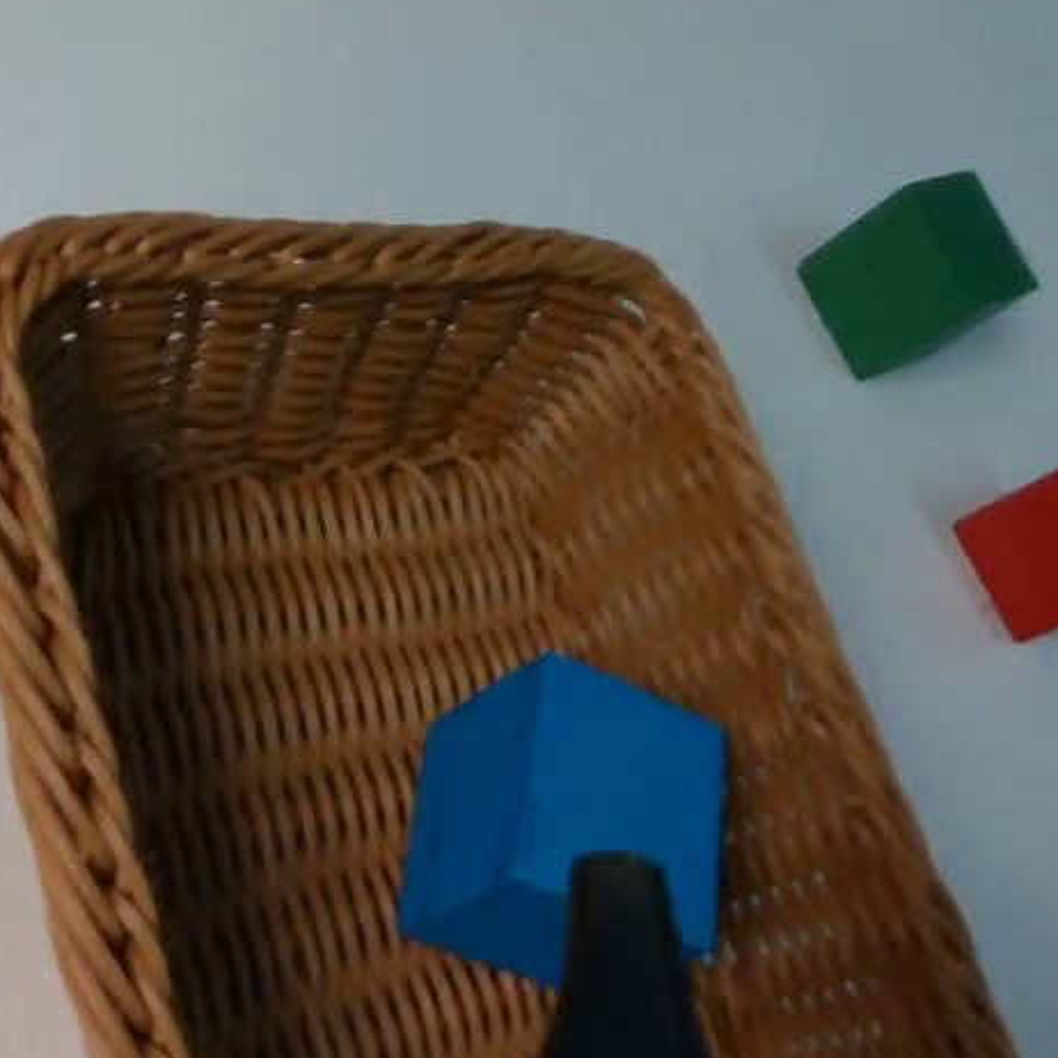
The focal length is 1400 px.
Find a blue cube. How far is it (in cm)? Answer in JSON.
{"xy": [562, 816], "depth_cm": 29.1}
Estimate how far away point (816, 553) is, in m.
0.475
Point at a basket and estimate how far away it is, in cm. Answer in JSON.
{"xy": [17, 546], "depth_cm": 24.4}
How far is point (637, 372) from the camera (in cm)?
36.4
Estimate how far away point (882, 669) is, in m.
0.475
